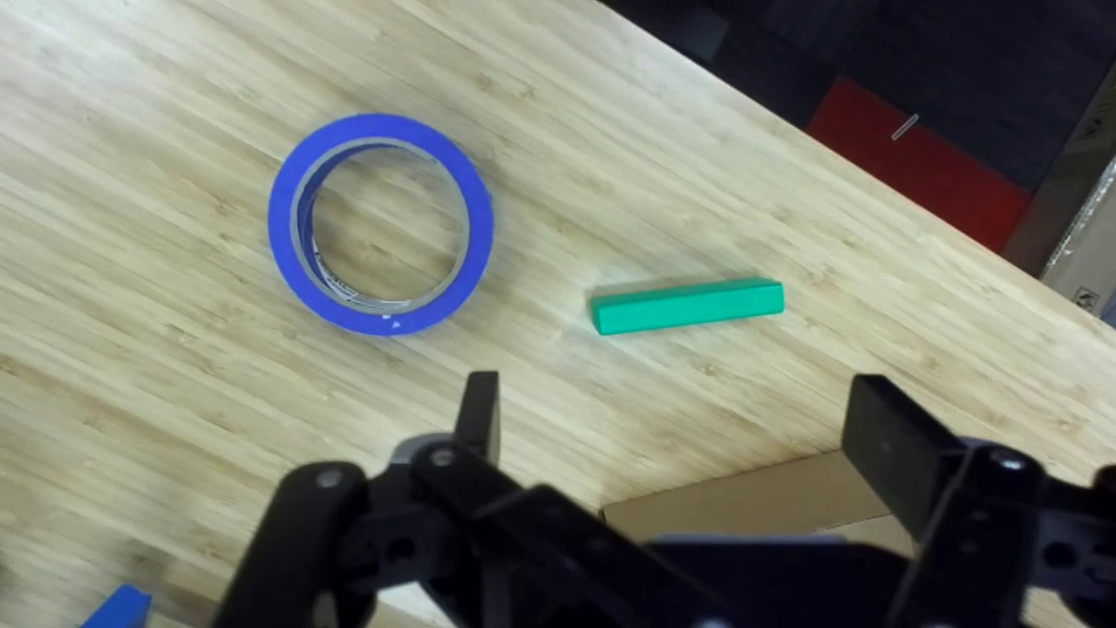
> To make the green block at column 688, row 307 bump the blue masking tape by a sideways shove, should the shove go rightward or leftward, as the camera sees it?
leftward
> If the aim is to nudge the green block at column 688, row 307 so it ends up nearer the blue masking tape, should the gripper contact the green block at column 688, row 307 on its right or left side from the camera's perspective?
right
